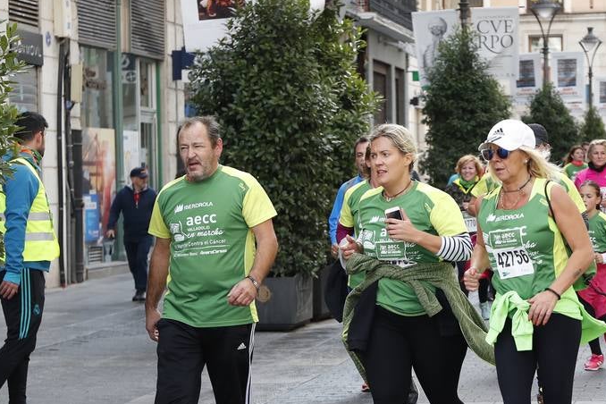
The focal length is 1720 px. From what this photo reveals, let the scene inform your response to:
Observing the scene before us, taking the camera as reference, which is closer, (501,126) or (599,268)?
(501,126)

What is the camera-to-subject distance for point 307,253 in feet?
57.8

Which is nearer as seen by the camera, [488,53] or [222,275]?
[222,275]

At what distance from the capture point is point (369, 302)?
7742 mm

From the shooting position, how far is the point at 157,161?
94.1 feet

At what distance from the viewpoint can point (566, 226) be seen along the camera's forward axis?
7.23 metres

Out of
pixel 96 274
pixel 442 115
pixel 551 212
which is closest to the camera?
pixel 551 212

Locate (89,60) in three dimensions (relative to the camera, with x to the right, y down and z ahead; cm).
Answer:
(-315, -209, 2569)

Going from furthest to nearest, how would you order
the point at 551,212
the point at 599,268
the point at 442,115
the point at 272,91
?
the point at 442,115
the point at 272,91
the point at 599,268
the point at 551,212

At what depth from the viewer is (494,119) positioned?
30.3 metres

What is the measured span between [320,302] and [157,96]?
11.0 meters

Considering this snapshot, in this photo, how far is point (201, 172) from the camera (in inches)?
311

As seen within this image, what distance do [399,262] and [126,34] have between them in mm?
19918

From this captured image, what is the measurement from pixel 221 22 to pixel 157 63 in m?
10.8

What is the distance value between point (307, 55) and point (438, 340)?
10.3 m

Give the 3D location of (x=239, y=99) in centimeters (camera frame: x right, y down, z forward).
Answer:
(-65, -104, 1764)

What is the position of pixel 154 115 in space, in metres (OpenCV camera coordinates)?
(-2.46, -1.42, 28.63)

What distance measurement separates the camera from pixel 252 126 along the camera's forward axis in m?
17.5

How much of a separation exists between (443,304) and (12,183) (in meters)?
3.70

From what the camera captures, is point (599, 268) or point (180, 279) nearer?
point (180, 279)

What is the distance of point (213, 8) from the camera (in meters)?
18.3

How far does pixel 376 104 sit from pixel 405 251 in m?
11.6

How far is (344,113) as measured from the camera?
1810cm
